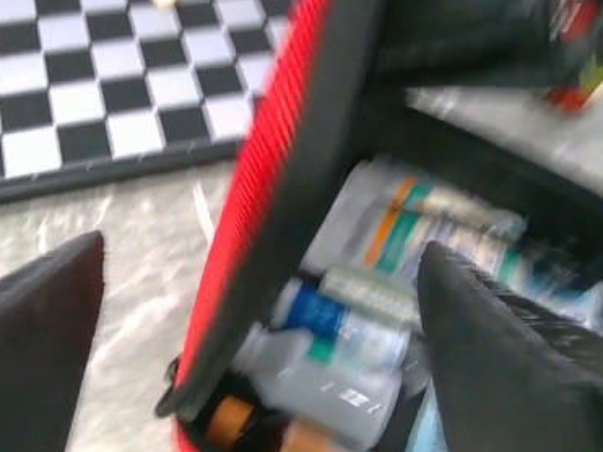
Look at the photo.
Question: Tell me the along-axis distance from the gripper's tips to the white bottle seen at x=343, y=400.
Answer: ~5 centimetres.

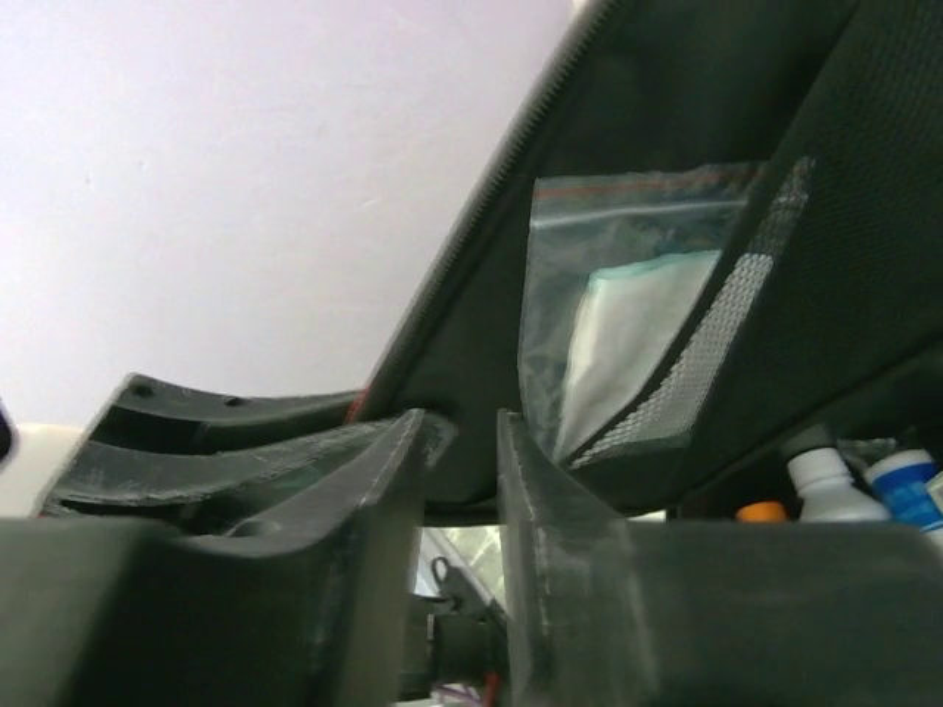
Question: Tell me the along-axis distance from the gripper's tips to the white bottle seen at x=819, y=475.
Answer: ~7 centimetres.

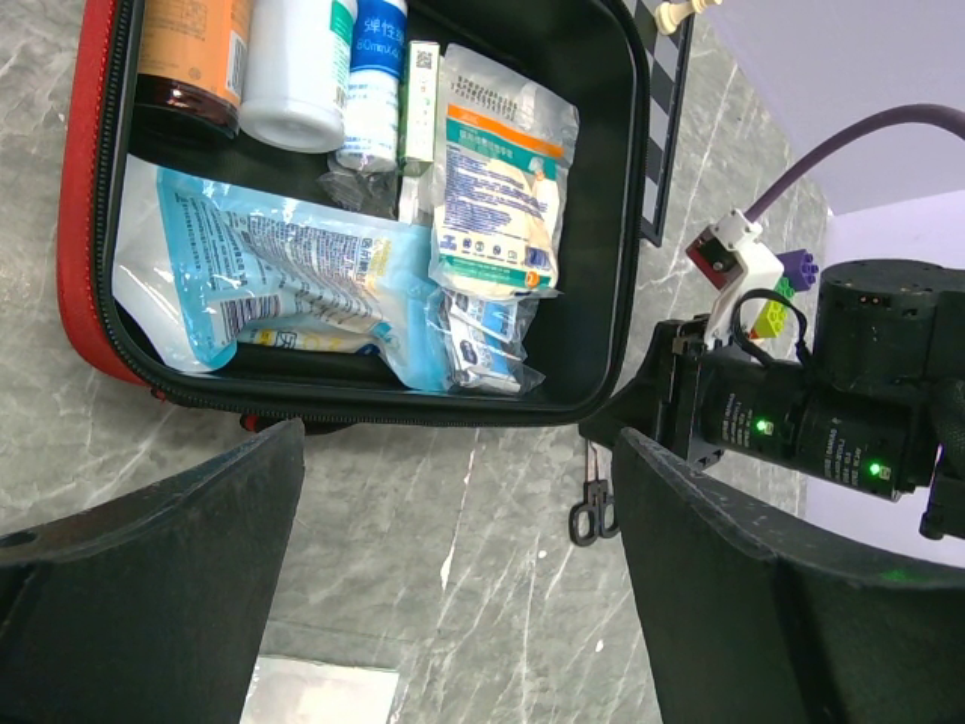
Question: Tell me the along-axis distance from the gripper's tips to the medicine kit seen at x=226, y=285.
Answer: ~9 centimetres.

